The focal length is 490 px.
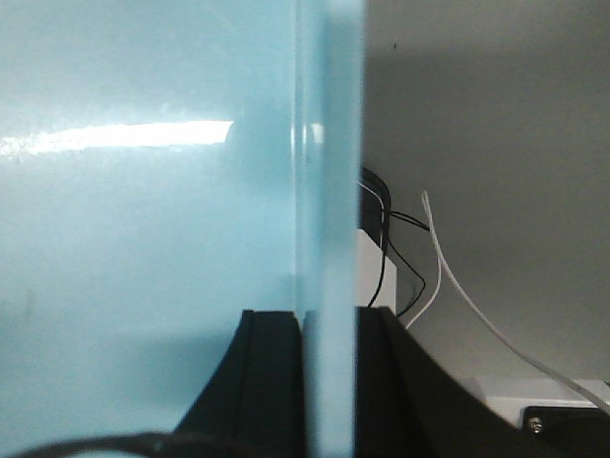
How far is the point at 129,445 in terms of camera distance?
19.0 cm

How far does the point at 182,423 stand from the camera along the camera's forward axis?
0.074m

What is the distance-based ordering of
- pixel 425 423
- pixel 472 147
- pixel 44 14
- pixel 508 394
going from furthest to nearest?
pixel 472 147 > pixel 508 394 > pixel 44 14 > pixel 425 423

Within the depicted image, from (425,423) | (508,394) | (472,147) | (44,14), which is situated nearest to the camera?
(425,423)

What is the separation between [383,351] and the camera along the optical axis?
93 millimetres

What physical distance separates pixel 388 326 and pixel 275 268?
0.081 meters

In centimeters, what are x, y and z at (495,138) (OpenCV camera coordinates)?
(37.6, -17.8, 95.6)

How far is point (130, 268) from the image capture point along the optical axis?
17.6 cm

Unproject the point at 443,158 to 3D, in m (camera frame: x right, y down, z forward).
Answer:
(0.275, -0.140, 0.964)

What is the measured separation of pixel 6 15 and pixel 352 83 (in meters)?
0.146

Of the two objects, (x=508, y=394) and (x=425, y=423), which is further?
(x=508, y=394)

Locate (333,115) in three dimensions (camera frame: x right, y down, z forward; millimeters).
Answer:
(5, -18, 78)

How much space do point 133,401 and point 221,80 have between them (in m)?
0.122

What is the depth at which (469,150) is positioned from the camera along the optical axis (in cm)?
95.7

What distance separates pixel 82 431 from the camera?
0.188 m

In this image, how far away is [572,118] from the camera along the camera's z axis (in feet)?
3.331

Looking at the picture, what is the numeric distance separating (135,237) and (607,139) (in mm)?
1110

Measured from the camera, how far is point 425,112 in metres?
0.965

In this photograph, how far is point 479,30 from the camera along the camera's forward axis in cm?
97.0

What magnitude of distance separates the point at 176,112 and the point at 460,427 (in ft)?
0.443

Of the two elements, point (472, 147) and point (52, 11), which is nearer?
point (52, 11)

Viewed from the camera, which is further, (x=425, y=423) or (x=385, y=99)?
(x=385, y=99)

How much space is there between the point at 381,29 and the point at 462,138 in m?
0.323
